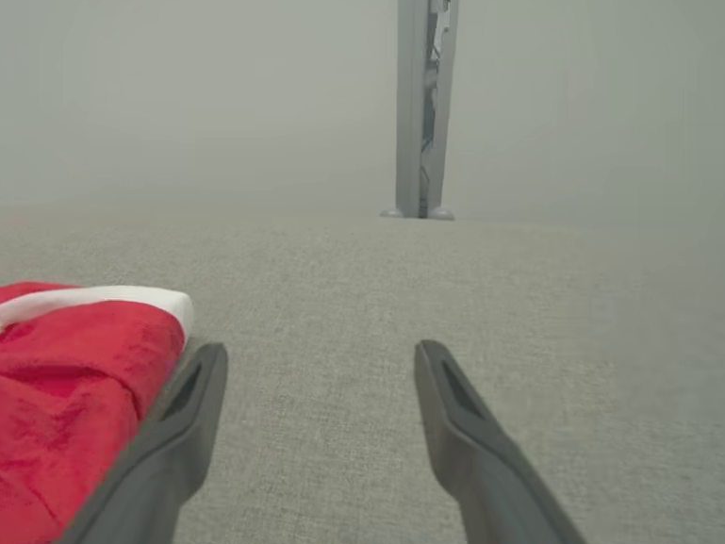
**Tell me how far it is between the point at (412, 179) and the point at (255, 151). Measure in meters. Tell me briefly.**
approx 0.239 metres

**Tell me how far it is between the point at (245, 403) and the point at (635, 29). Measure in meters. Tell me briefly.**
approx 0.595 metres

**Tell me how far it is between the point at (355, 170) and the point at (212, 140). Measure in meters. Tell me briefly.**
approx 0.226 metres

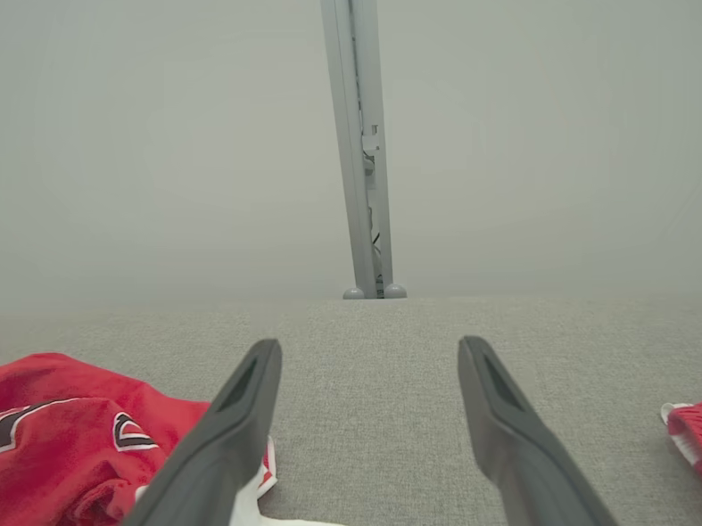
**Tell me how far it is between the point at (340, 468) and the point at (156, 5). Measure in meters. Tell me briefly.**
approx 0.673 metres

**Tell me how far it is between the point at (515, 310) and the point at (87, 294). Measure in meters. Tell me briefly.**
approx 0.806 metres

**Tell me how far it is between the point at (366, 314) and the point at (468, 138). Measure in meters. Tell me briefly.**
approx 0.362 metres

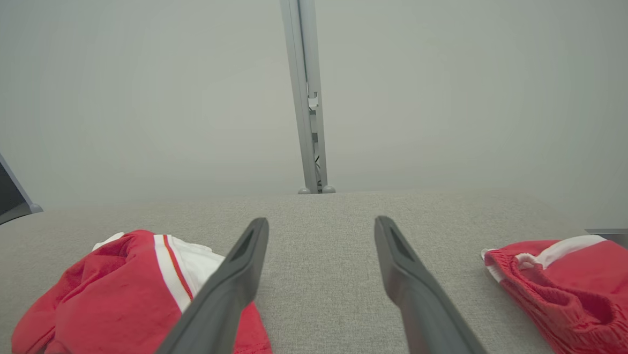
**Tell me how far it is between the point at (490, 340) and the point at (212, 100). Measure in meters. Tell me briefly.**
approx 0.736 metres

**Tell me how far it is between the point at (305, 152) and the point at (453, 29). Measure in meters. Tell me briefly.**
approx 0.447 metres

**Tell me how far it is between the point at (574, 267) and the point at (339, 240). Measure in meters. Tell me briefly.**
approx 0.239 metres

